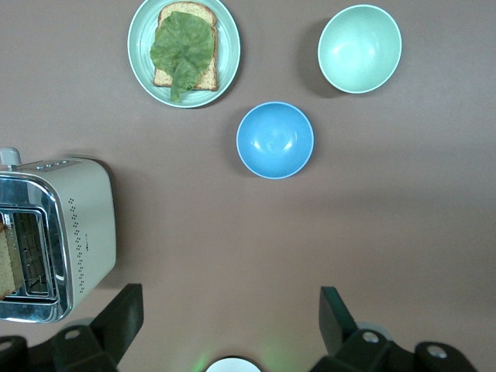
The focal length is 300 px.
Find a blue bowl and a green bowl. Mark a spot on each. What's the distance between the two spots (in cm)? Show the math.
Blue bowl: pixel (274, 137), depth ≈ 56.7 cm
Green bowl: pixel (360, 40), depth ≈ 52.2 cm
Difference in the image plane ≈ 22.0 cm
Depth difference = 56.7 - 52.2 = 4.5 cm
Straight-line distance = √(difference in the image plane² + depth difference²) = √(22.0² + 4.5²) = 22.5 cm
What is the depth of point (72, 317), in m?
0.69
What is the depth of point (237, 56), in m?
0.53
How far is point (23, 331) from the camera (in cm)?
70.3
